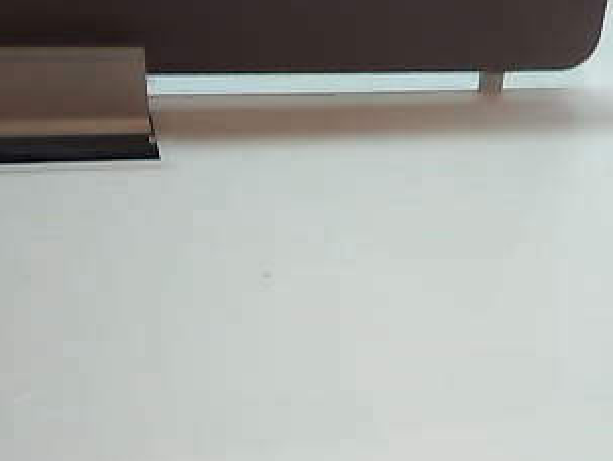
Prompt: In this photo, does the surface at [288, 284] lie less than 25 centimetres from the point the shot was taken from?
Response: no

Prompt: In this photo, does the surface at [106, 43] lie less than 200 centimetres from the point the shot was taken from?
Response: yes

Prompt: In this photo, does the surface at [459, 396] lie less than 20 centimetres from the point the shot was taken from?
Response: no

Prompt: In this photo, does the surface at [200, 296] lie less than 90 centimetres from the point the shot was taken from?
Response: yes

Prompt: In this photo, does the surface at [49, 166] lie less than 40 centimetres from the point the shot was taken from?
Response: no

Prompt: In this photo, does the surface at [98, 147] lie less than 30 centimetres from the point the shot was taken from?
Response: no

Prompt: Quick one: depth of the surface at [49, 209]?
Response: about 62.9 centimetres

